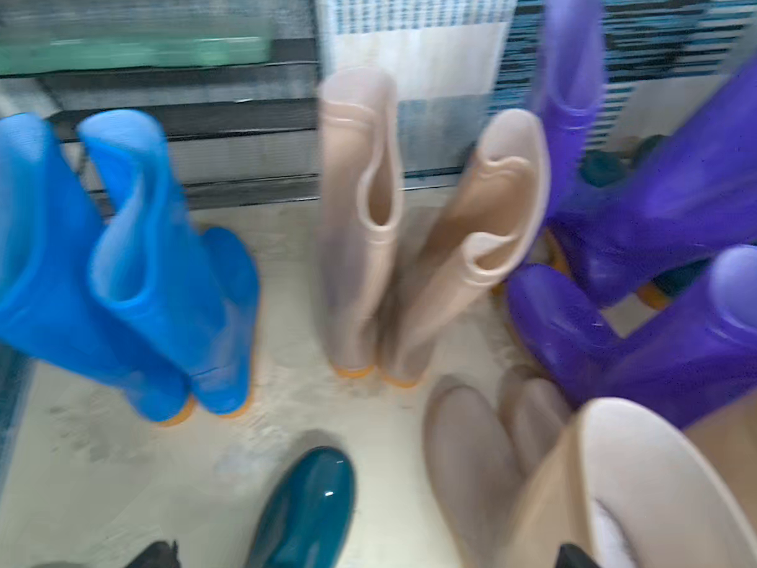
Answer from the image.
> Should the short teal boot near [298, 524] go left or right, in this view, to end up in line with the gripper?
Options: right | left
right
> Vertically in the image, from the tall beige boot near [356, 96] to the short teal boot near [298, 524]: up or down?
Options: down | up
down
> Is advancing the gripper 11 centimetres too little to take its fingertips up to the short teal boot near [298, 524]?
Options: No | Yes
Yes
> Would the fingertips undershoot the level of the tall beige boot near [356, 96] were the gripper moved 20 centimetres forward along its axis?
Options: Yes | No
Yes
